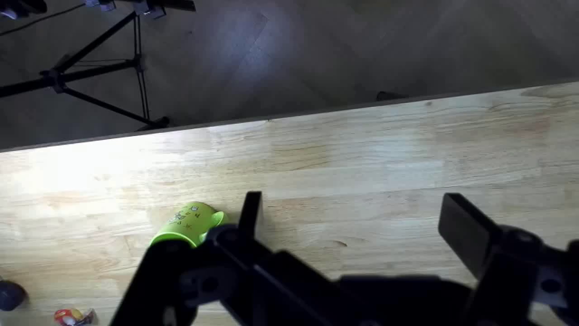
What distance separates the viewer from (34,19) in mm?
1210

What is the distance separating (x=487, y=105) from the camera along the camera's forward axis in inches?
17.94

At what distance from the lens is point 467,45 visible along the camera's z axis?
3.413ft

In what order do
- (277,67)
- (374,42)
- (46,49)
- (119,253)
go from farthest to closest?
(46,49) → (277,67) → (374,42) → (119,253)

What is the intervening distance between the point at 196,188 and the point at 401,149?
0.34 meters

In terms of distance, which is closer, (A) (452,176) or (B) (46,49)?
(A) (452,176)

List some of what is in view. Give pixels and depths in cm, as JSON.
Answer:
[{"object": "mug", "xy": [184, 222], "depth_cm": 52.1}]

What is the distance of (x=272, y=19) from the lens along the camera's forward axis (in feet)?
3.58

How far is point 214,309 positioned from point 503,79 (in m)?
1.08

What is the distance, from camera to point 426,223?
53.9 cm

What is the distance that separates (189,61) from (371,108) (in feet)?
2.96

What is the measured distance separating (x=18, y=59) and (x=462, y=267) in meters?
1.64

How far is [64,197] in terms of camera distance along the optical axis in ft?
2.03

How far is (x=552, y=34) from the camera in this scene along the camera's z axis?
998 mm

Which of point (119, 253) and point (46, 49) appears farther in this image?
point (46, 49)

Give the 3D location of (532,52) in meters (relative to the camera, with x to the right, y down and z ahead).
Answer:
(0.744, -0.345, 1.024)

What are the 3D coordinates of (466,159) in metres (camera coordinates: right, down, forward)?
(0.257, -0.008, 0.488)

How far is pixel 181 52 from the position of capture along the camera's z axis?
1177 mm
